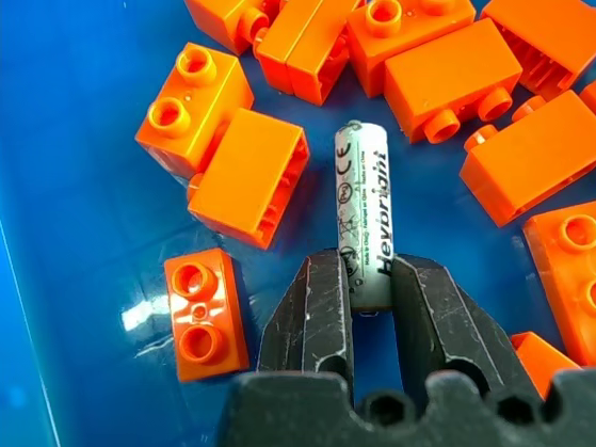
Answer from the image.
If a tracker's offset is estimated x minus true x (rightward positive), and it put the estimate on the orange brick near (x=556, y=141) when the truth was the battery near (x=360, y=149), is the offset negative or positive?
positive
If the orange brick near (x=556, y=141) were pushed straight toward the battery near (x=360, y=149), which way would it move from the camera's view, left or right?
left
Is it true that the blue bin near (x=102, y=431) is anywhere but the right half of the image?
yes
